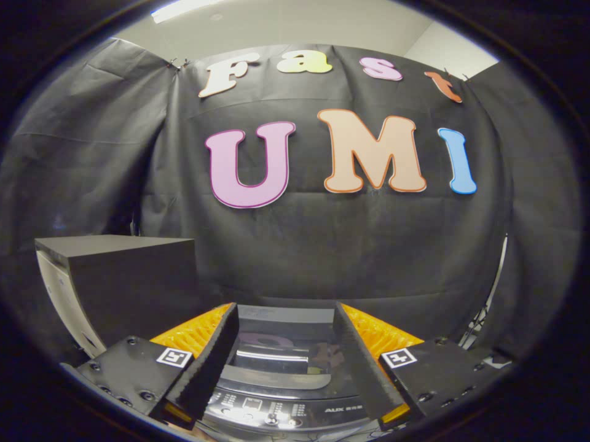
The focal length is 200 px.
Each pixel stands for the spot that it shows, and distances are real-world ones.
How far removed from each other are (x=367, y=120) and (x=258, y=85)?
0.415 m

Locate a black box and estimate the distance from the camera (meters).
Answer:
(128, 276), 0.203 meters

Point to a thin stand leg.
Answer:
(500, 267)

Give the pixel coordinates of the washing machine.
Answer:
(276, 415)

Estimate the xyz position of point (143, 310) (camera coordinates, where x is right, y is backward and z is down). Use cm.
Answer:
(-23.6, -21.5, 15.7)

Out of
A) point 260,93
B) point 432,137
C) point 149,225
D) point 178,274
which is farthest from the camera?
point 149,225

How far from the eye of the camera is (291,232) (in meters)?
0.584

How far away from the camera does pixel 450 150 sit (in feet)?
1.661

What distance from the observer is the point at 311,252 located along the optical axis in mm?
577

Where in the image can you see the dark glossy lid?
(279,361)

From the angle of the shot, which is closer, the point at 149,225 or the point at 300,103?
the point at 300,103

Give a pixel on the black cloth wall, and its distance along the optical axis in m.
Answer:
(324, 245), 0.570 m

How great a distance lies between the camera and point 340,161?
0.522 m

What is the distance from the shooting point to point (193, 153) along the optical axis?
622 millimetres

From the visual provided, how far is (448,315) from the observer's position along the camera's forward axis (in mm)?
521

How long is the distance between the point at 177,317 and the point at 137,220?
1.717ft

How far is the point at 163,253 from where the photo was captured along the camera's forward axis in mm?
305

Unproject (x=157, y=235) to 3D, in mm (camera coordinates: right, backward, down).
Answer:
(-524, -640, 57)

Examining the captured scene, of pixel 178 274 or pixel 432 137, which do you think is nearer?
pixel 178 274

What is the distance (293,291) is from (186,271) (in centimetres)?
34.2

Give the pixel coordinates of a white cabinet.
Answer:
(61, 294)

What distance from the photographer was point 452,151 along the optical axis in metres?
0.505

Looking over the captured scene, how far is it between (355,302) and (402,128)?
65.5 centimetres
